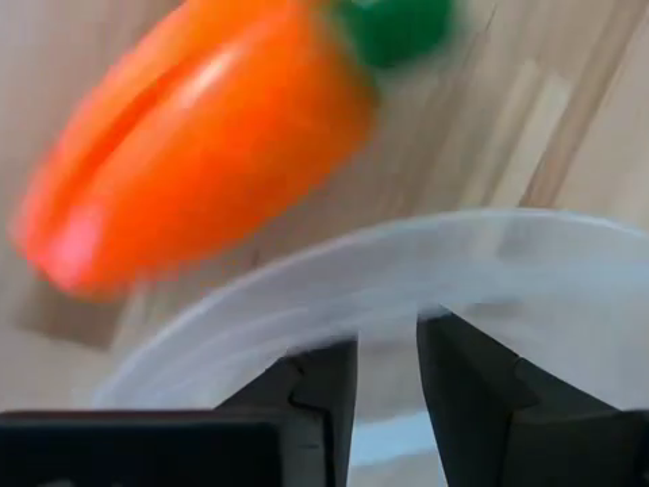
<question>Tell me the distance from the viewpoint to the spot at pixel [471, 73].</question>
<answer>Estimated at 11.6 centimeters.</answer>
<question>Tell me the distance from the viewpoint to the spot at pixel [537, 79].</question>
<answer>Estimated at 12.0 centimeters.</answer>
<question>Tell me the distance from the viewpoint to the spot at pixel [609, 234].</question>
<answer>Estimated at 14.0 centimeters.</answer>
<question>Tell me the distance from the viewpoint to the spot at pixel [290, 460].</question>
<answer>Estimated at 3.8 centimeters.</answer>
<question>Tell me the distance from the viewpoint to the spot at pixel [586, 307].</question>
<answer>Estimated at 14.7 centimeters.</answer>
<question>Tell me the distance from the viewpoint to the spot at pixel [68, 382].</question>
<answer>Estimated at 11.7 centimeters.</answer>
